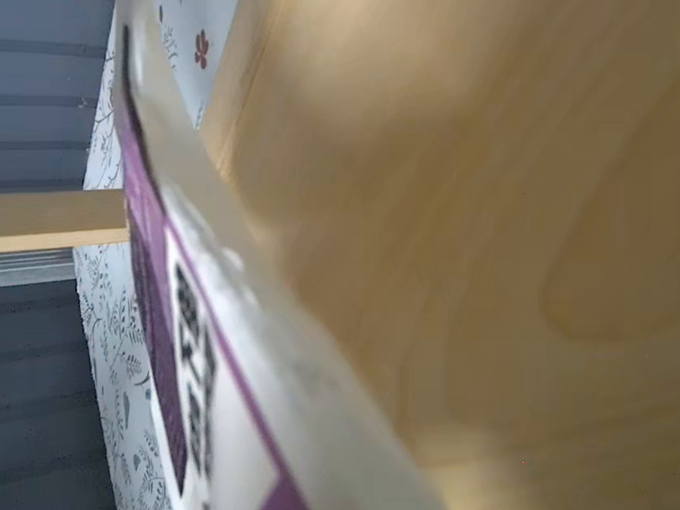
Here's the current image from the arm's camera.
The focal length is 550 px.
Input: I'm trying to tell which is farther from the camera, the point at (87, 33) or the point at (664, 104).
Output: the point at (87, 33)
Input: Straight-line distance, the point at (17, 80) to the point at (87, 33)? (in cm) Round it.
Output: 8 cm
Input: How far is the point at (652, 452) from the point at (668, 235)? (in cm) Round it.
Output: 3 cm
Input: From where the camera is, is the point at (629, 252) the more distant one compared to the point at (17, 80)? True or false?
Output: false
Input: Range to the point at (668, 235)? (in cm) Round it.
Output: 8 cm
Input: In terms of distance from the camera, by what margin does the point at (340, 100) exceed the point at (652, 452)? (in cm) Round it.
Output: 5 cm
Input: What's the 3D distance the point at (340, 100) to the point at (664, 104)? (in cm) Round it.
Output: 7 cm
